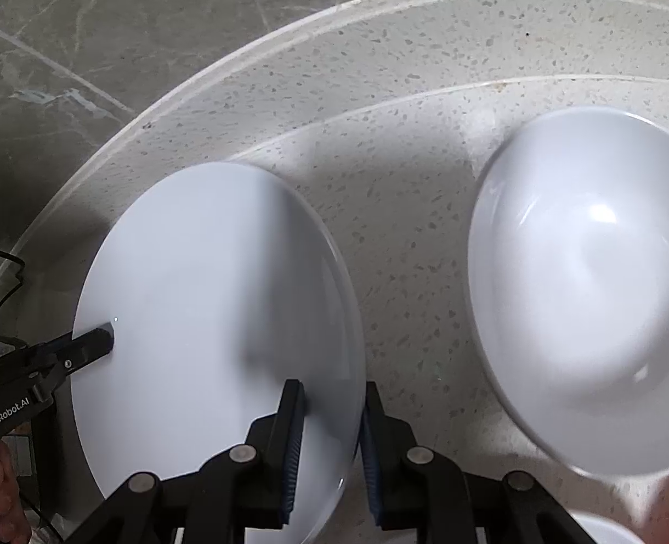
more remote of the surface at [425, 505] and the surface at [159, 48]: The surface at [159, 48]
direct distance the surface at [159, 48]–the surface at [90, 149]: 12.4 cm
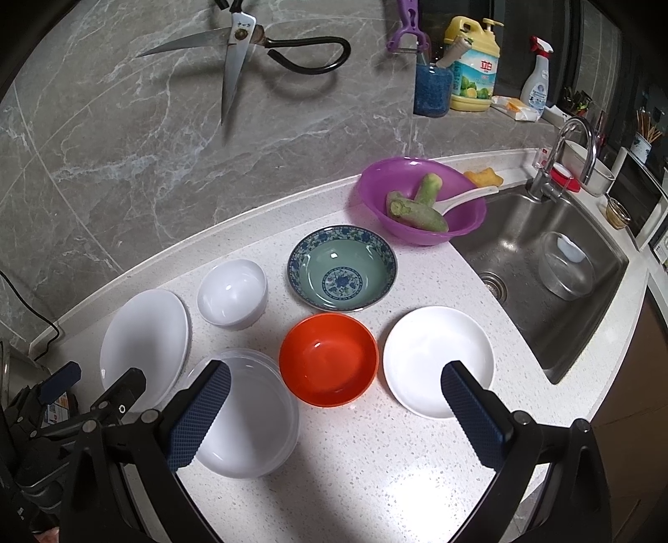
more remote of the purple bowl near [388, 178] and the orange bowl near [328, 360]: The purple bowl
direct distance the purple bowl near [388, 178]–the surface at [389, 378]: 35.8 cm
